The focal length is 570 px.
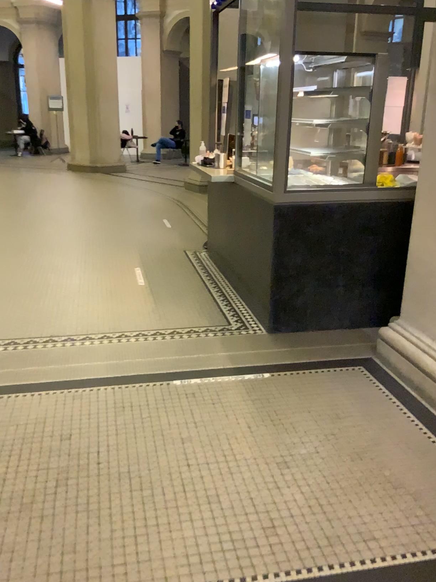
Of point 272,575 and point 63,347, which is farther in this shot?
point 63,347

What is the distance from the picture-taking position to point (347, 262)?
4088mm

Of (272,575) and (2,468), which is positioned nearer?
(272,575)

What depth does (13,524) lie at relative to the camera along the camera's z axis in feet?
7.16

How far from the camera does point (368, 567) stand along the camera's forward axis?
6.59 ft

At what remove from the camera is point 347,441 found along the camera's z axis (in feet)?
9.16

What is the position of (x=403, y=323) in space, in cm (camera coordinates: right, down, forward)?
(113, 20, 351)

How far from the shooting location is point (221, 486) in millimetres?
2428

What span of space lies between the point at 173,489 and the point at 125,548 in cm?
38

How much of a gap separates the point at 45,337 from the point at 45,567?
2.22m

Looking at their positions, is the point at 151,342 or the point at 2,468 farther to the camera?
the point at 151,342

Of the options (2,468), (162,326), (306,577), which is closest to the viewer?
(306,577)

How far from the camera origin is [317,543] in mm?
2118

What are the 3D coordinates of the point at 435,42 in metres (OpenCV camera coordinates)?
(1.16, -1.33, 3.09)

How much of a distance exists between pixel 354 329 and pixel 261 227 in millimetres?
1033

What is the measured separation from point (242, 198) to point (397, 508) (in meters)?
2.87

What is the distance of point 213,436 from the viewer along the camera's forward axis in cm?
282

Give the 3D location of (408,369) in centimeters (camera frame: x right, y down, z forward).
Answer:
(111, 46, 335)

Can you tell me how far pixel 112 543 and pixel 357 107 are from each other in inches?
134

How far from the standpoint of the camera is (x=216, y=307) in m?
4.64

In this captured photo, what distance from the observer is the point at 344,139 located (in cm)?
457

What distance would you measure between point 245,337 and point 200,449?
4.85 ft

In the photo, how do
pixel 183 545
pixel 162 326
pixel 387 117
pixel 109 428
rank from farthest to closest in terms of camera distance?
pixel 162 326, pixel 387 117, pixel 109 428, pixel 183 545
